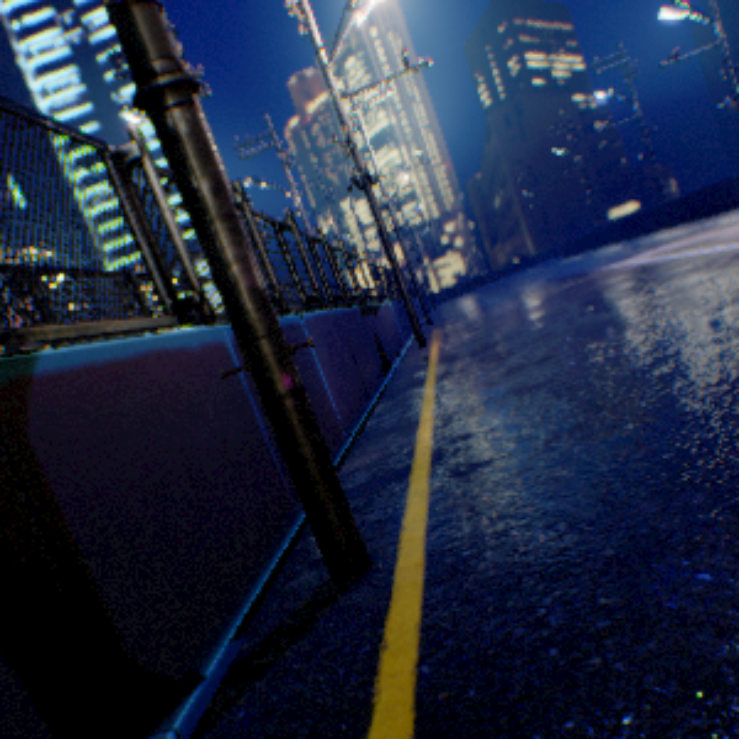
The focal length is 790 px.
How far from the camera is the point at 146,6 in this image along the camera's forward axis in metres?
3.41

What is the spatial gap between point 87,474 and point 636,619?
1.88m

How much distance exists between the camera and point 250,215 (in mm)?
7510

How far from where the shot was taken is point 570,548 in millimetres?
2930

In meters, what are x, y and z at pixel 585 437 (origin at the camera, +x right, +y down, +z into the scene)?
(1.26, 0.41, 4.57)

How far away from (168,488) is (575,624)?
6.06ft

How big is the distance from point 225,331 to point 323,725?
3.27 metres

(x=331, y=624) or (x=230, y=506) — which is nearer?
(x=331, y=624)

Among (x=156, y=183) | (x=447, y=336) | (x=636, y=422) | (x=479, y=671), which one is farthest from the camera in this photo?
(x=447, y=336)

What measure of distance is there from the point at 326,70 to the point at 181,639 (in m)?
17.8

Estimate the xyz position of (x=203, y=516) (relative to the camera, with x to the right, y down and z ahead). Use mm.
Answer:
(-774, 696, 3616)

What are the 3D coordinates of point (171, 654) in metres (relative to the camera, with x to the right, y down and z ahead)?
(-0.74, 1.06, 2.82)

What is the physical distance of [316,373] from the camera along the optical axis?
7.67 metres

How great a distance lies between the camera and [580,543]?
9.66 ft

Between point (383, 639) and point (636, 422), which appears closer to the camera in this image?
point (383, 639)

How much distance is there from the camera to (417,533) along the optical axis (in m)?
3.85

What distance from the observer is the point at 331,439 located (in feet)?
23.6

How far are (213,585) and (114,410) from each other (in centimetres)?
90

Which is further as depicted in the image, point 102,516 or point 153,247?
point 153,247

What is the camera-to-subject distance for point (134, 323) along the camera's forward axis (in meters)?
4.32

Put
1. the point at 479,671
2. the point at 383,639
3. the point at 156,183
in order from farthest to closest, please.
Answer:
1. the point at 156,183
2. the point at 383,639
3. the point at 479,671

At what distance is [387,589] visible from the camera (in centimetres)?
319

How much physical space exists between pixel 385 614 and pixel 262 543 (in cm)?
150
